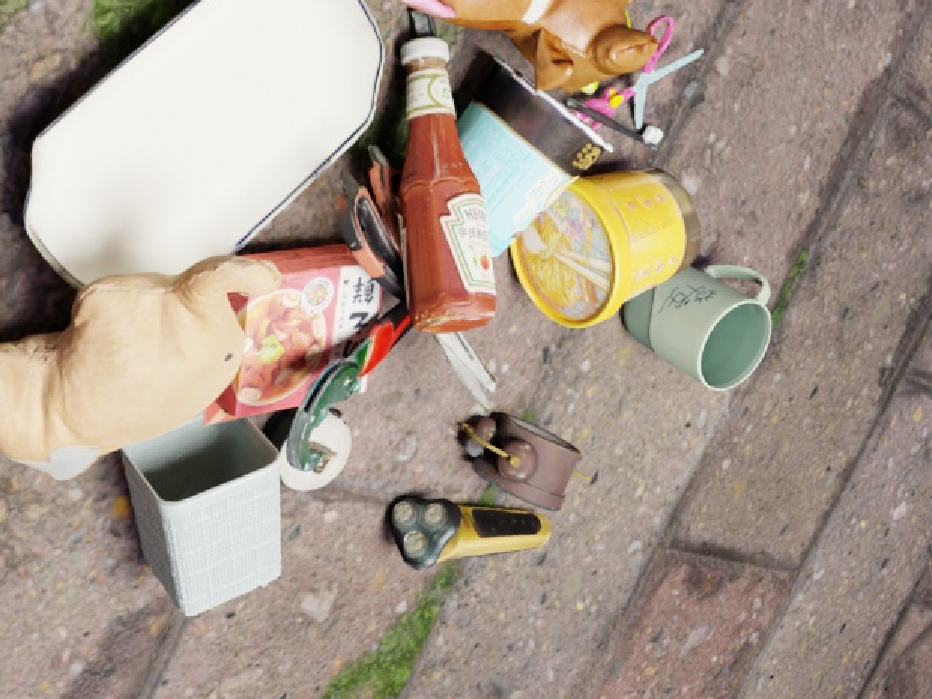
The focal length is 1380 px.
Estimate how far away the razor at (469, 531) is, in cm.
116.4
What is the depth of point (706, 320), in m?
1.15
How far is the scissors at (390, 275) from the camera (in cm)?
98.6
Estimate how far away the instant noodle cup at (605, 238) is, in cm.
109.4
